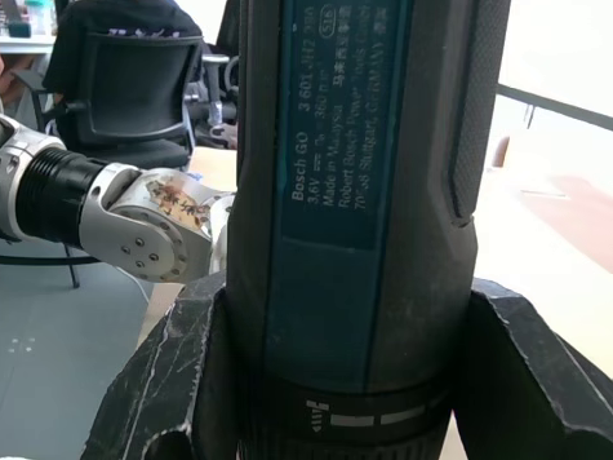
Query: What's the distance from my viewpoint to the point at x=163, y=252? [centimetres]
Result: Approximately 27.4 centimetres
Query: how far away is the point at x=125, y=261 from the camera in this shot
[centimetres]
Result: Approximately 28.6 centimetres
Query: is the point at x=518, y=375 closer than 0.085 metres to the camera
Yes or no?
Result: Yes
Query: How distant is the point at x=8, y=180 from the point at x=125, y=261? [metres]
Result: Approximately 0.080 metres
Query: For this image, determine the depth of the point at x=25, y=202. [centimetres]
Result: Approximately 28.5 centimetres
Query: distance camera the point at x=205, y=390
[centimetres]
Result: Approximately 6.3 centimetres
